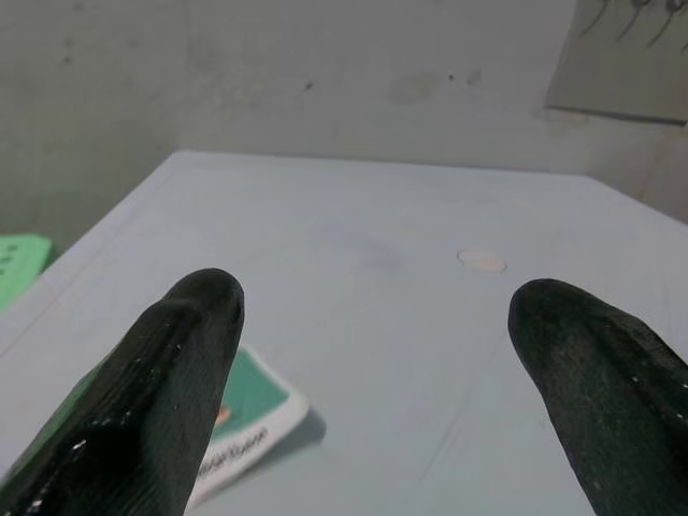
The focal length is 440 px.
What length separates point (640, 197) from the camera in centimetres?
88.1

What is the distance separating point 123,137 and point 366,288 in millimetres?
649

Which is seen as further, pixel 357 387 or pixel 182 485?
pixel 357 387

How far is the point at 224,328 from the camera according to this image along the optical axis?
88 millimetres

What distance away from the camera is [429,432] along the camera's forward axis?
227 mm

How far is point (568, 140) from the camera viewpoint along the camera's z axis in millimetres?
828

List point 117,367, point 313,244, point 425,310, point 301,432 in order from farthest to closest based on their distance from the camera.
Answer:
point 313,244, point 425,310, point 301,432, point 117,367

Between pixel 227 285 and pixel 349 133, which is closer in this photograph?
pixel 227 285

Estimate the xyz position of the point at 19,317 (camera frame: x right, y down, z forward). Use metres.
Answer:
(-0.216, 0.039, 0.290)

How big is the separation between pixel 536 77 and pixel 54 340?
0.839 m

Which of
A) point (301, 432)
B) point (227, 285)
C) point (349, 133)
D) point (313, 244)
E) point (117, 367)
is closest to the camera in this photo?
point (117, 367)

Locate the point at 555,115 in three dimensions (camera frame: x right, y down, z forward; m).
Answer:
(0.395, -0.269, 0.813)

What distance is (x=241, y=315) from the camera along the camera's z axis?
101mm

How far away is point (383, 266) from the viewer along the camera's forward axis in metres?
0.403

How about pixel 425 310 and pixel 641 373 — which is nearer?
pixel 641 373

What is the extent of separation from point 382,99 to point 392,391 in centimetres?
66.7

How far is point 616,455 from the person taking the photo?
0.069 meters

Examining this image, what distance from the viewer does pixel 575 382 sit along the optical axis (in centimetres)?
7.8

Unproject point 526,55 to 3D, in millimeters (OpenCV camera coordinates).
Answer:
(330, -370, 786)

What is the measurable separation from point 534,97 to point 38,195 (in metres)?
0.937

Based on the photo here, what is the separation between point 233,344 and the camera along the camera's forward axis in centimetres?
9.6

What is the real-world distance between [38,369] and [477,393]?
0.254m

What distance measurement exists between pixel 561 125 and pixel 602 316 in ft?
2.842
